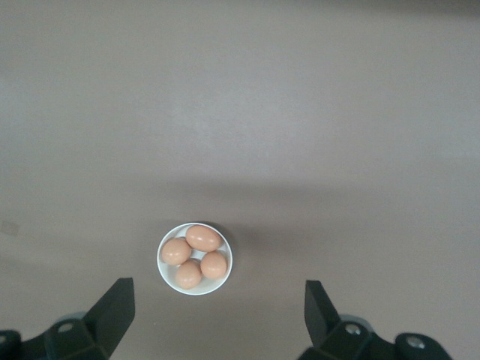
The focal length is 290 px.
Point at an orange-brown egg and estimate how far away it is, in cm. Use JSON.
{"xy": [214, 262], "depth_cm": 45.8}
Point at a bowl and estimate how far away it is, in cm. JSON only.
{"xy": [207, 285], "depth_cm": 46.8}
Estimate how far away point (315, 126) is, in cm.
47.8
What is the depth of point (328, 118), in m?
0.476
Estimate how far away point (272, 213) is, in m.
0.494
